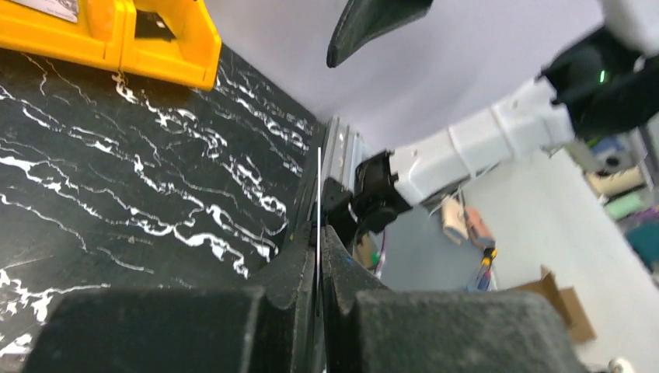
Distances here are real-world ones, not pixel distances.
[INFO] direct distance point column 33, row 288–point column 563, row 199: 2.868 meters
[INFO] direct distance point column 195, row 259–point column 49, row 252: 0.126 meters
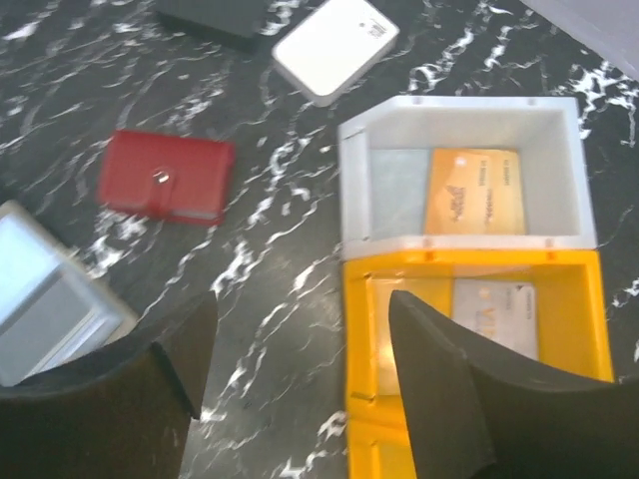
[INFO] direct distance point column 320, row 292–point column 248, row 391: 0.103 meters
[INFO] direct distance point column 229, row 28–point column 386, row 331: 0.312 meters
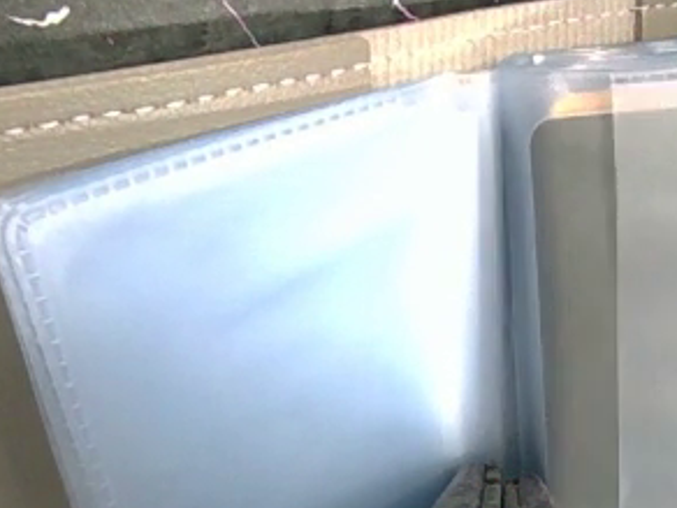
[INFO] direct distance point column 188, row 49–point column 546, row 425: 0.064 meters
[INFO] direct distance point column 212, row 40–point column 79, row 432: 0.043 meters
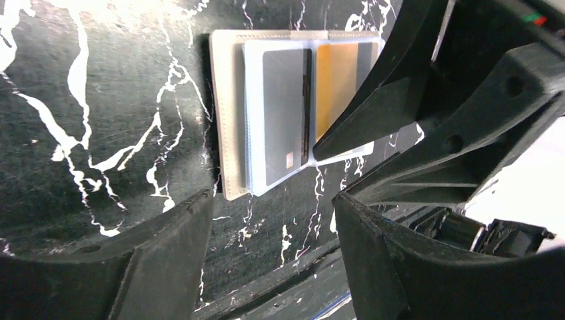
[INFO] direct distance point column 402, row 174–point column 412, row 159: 0.010 meters
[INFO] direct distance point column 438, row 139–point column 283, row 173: 0.104 meters
